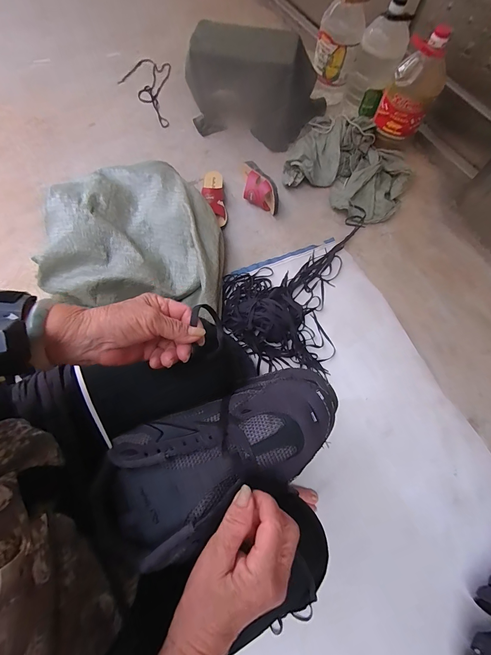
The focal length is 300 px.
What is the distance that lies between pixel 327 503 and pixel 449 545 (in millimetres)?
270

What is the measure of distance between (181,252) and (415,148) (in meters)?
1.04

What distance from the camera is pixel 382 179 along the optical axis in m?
1.06

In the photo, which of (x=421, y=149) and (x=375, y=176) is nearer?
(x=375, y=176)

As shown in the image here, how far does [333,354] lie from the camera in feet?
2.77

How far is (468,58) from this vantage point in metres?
0.98

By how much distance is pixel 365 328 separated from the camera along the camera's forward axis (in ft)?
2.91

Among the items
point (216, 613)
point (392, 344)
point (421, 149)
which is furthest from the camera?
point (421, 149)

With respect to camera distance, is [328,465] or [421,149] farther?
[421,149]

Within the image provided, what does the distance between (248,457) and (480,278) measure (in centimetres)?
105.3

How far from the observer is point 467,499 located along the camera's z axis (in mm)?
709

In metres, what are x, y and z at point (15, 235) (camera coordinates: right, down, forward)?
(-0.767, -0.305, 1.007)

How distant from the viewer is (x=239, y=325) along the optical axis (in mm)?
838

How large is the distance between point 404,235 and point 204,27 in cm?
96.7

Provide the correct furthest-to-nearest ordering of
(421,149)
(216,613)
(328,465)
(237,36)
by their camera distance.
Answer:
(421,149) > (237,36) > (328,465) > (216,613)

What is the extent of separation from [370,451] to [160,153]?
1.22 metres

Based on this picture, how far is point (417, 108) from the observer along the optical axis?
967 mm

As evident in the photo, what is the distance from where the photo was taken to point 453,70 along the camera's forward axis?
1.02 meters

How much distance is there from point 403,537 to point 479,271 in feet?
2.71

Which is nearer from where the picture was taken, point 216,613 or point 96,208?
point 216,613

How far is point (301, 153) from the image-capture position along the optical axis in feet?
3.28

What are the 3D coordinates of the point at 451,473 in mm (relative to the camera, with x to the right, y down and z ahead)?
(500, 354, 735)

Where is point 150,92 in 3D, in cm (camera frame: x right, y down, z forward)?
(-39.2, -96.6, 124.6)
